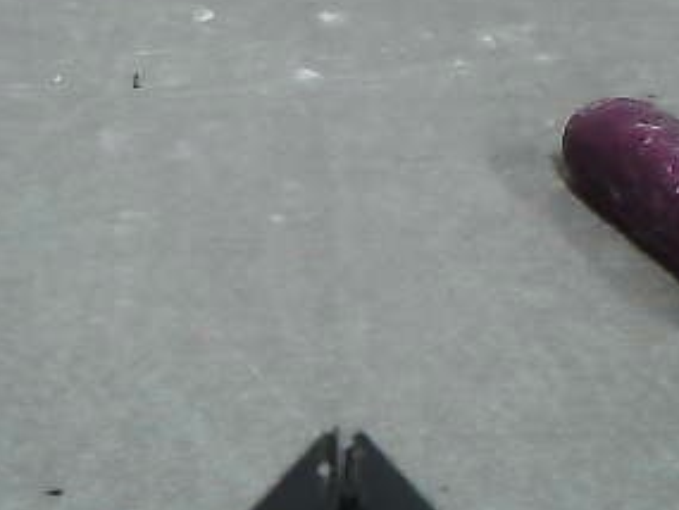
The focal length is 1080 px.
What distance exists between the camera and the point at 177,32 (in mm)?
532

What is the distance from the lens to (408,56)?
0.524 metres

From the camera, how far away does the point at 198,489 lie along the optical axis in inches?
11.01

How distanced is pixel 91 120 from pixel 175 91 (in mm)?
44

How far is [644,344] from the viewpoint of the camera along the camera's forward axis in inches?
13.48

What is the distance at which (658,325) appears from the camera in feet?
1.154

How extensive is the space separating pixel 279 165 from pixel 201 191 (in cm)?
3.7

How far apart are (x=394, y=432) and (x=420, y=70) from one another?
0.252 m

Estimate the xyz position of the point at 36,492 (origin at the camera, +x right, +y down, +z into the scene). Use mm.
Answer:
(-77, 60, 276)

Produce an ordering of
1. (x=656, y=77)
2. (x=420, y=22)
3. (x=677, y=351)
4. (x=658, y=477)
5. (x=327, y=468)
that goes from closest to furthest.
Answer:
1. (x=327, y=468)
2. (x=658, y=477)
3. (x=677, y=351)
4. (x=656, y=77)
5. (x=420, y=22)

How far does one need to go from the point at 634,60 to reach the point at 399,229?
8.20 inches

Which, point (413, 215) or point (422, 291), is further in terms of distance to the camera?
point (413, 215)

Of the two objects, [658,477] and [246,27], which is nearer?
[658,477]

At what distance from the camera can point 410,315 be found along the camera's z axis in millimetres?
347

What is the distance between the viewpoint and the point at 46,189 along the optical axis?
1.310 ft

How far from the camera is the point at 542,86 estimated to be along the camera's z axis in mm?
503

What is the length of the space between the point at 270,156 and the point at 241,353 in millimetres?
126

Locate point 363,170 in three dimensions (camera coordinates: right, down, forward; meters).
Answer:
(0.009, -0.034, 0.427)

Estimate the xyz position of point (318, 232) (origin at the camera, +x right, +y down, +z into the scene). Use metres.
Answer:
(-0.008, -0.008, 0.387)

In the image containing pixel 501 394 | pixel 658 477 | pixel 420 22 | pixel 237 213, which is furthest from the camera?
pixel 420 22

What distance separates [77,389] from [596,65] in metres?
0.324

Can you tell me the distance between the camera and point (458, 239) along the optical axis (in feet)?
1.273

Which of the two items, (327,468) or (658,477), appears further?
(658,477)
